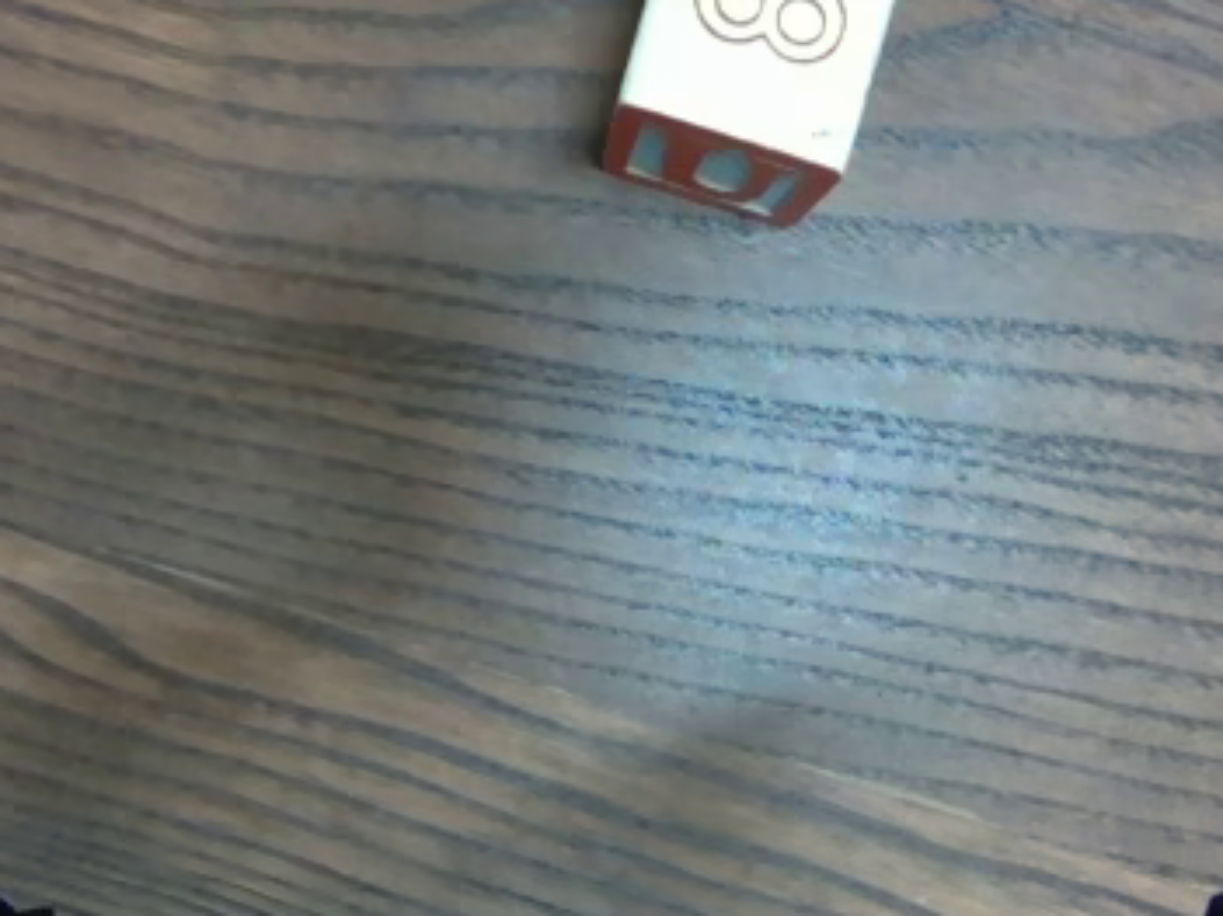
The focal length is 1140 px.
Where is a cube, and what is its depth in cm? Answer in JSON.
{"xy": [768, 8], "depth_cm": 14.2}
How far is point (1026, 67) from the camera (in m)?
0.174
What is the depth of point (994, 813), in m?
0.177
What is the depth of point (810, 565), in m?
0.174
